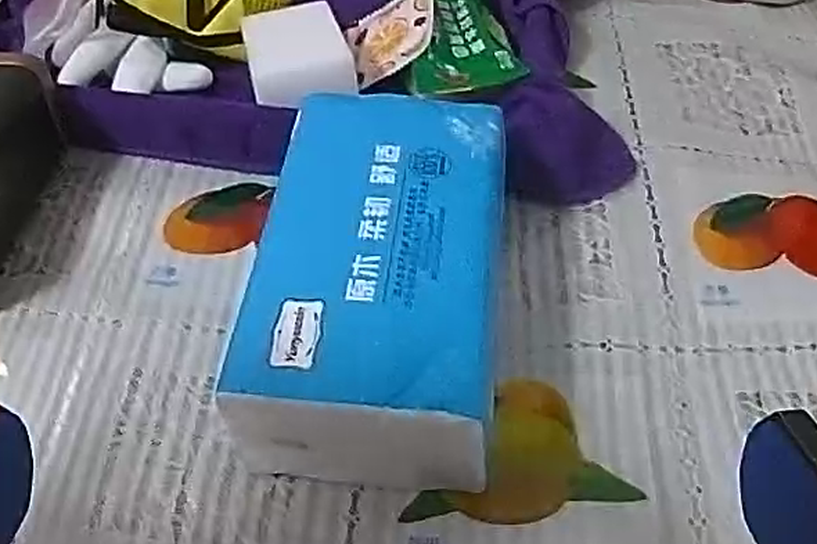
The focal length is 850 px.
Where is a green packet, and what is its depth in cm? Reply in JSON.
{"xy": [465, 56], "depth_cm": 42.8}
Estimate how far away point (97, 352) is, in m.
0.344
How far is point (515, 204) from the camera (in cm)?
39.9
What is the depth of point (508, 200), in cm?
40.1
